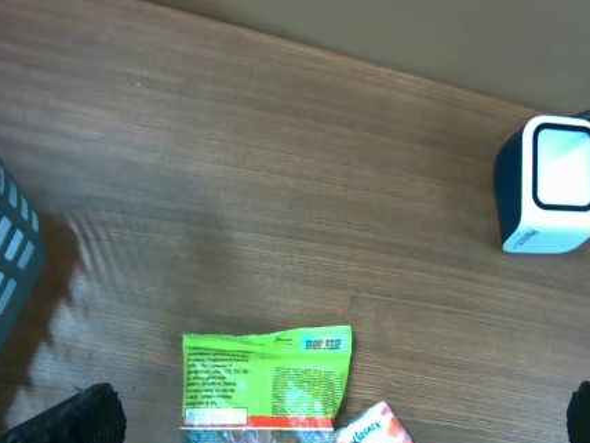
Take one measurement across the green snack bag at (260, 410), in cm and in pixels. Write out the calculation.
Actual size ≈ 12.2 cm
Edges: (182, 410), (337, 410)
Size in pixels = 337 − 182 = 155 px
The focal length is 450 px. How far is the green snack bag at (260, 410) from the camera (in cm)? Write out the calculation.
Depth = focal length × actual size ÷ size in pixels = 450 × 12.2 ÷ 155 = 35.4 cm
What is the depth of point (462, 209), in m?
0.484
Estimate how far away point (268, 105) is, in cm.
48.4
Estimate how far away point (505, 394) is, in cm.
42.4
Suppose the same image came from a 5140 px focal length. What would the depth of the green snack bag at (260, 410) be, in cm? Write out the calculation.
Depth = focal length × actual size ÷ size in pixels = 5140 × 12.2 ÷ 155 = 404.6 cm
